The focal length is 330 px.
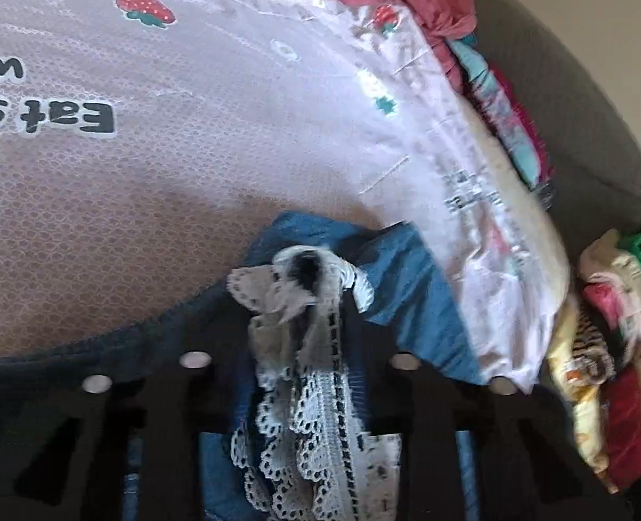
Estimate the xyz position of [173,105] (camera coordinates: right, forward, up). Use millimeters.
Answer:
(-87, 164, 90)

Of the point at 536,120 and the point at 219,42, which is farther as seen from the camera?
the point at 536,120

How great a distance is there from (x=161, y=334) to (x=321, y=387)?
59 mm

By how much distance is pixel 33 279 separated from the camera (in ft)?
0.283

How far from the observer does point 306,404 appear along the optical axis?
0.328 ft

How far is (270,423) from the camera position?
0.096m

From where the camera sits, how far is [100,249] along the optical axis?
0.362 ft

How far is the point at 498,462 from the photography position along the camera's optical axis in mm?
51

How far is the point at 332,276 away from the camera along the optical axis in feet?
0.404

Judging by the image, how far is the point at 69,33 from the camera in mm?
122

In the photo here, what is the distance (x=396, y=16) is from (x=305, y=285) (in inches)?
23.54

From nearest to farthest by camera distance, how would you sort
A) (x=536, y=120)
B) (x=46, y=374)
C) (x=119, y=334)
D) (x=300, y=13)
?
(x=46, y=374), (x=119, y=334), (x=300, y=13), (x=536, y=120)

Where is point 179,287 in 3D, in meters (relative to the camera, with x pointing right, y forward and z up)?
(-0.058, 0.128, -0.012)

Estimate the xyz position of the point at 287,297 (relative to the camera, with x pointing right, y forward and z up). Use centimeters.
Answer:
(-1.1, 11.4, -1.3)

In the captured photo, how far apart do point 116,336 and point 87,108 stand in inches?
4.63

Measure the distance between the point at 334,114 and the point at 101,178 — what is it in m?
0.225

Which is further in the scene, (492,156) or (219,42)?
(492,156)

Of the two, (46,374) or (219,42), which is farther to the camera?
(219,42)

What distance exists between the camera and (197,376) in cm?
7.2

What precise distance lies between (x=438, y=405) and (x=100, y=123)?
18.1cm

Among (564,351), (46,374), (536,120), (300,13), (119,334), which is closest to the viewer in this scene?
(46,374)

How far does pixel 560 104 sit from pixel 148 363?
168.5 centimetres

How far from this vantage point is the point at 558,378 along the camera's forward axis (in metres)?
0.731
